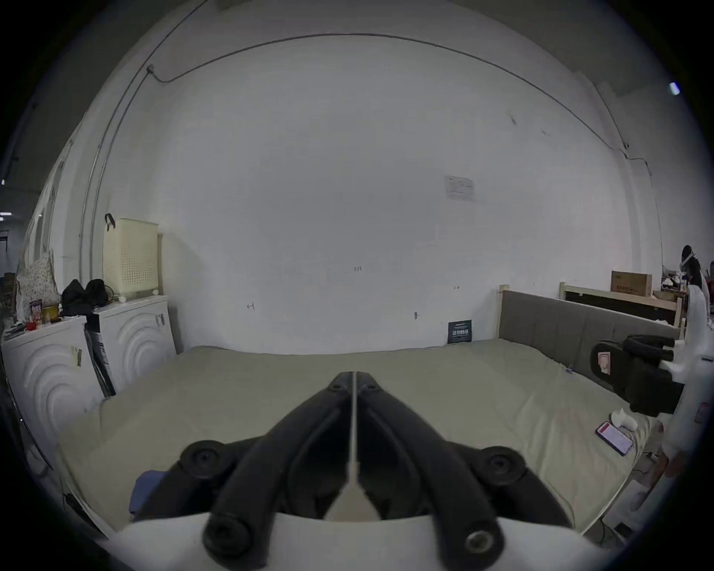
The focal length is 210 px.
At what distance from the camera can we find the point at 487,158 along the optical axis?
1122 millimetres

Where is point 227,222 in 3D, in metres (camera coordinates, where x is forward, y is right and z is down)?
(1.087, -0.785, -0.390)

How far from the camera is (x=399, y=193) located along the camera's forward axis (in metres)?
1.126

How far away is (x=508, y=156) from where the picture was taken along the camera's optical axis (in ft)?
3.680

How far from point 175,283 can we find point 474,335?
80.89 inches

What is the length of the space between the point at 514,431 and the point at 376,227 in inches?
43.42

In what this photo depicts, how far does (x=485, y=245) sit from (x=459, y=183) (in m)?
0.431

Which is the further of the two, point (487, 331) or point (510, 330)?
point (487, 331)

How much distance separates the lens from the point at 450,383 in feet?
2.387

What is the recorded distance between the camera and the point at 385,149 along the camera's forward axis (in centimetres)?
109.4

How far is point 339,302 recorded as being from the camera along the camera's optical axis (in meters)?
1.163

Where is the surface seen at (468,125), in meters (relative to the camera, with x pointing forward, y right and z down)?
(1.087, 0.799, -1.164)

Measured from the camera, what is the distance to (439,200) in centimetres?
114.3

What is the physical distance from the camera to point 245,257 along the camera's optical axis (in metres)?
1.114

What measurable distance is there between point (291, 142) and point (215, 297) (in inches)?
42.19

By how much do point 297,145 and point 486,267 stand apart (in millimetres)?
1407

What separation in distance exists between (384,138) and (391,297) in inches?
38.56

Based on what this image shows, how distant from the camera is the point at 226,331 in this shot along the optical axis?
3.746ft

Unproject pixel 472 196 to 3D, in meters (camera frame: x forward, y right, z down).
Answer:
(1.150, 0.742, -0.580)
